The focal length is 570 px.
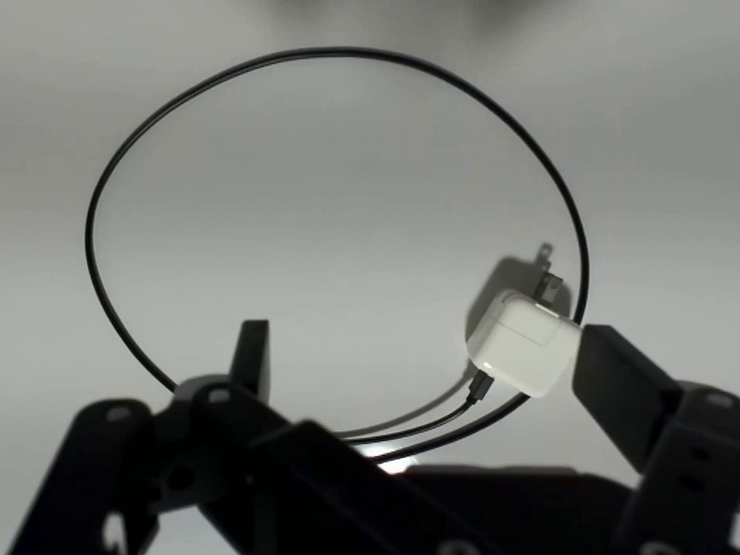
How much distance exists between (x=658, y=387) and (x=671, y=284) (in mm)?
226

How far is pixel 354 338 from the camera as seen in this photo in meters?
0.336

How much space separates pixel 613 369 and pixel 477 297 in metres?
0.186

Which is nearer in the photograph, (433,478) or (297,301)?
(433,478)

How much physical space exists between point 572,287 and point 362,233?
0.123 m

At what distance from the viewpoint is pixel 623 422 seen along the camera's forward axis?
14.2 centimetres

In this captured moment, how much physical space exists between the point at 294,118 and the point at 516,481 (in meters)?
0.258

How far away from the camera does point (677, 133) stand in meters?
0.316

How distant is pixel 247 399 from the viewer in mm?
113

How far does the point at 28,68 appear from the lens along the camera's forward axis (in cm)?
30.8

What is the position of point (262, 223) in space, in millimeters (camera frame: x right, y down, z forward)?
(-63, -31, 324)

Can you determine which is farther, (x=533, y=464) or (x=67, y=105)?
(x=533, y=464)

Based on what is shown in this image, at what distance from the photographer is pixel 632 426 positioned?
138 mm

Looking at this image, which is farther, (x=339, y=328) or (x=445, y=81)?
(x=339, y=328)

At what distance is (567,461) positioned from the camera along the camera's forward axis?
351 mm

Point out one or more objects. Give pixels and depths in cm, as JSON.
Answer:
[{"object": "looped charger", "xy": [337, 52], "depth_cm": 30.7}]

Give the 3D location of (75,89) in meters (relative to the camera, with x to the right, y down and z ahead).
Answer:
(-0.167, -0.107, 0.310)

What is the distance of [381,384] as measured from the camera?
34.2cm
